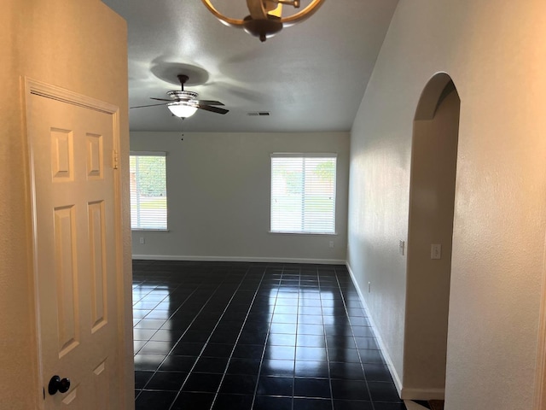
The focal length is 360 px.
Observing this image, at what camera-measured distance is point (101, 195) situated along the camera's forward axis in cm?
170

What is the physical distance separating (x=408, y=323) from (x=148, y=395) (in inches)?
81.2

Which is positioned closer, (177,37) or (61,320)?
(61,320)

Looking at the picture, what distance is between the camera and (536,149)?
45.3 inches

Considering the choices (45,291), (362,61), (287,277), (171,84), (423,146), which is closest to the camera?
(45,291)

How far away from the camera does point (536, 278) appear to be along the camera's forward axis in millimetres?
1136

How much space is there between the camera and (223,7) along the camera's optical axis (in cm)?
318

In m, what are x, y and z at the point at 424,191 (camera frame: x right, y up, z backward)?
(1.08, 0.09, -2.59)

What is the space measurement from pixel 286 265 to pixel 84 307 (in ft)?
18.2

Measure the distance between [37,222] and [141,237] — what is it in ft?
20.9

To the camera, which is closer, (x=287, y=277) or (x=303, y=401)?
(x=303, y=401)

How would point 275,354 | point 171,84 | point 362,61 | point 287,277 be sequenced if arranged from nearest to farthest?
point 275,354 → point 362,61 → point 171,84 → point 287,277

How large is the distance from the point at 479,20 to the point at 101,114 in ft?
5.69

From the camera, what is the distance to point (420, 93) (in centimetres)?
238

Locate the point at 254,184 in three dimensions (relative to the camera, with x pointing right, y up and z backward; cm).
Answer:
(-36, 39, -710)

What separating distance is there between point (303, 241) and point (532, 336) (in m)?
5.98

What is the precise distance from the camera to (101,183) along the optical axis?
1.69m

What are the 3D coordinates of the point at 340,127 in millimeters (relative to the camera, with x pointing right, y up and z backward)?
(1241, 1413, -6625)

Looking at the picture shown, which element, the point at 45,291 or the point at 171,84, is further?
the point at 171,84

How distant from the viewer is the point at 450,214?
102 inches

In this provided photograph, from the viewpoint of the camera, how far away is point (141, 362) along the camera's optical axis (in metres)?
3.30

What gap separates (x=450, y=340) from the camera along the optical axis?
6.07ft

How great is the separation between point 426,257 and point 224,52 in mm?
2911
